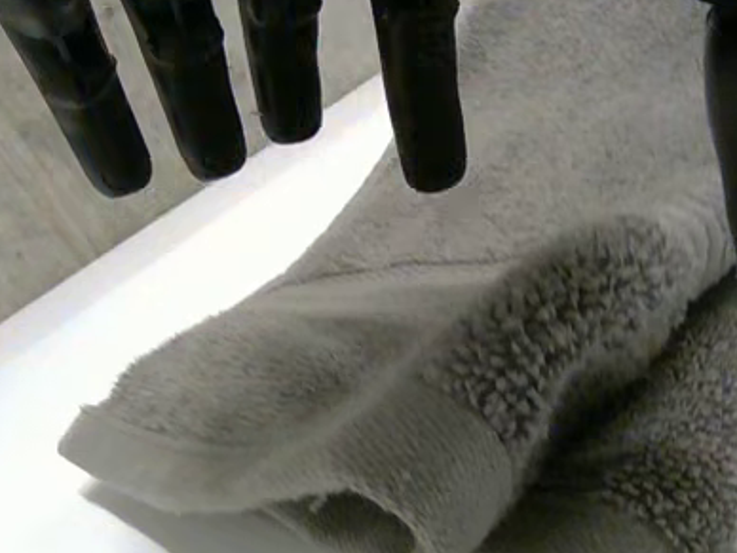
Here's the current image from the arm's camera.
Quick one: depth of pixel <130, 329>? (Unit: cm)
48.7
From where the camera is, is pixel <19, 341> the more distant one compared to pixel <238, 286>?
yes
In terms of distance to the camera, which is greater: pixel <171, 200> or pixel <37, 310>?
pixel <171, 200>
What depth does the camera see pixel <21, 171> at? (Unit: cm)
64.1
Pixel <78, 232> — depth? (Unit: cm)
66.8
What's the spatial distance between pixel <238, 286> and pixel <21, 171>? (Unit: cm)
27.7
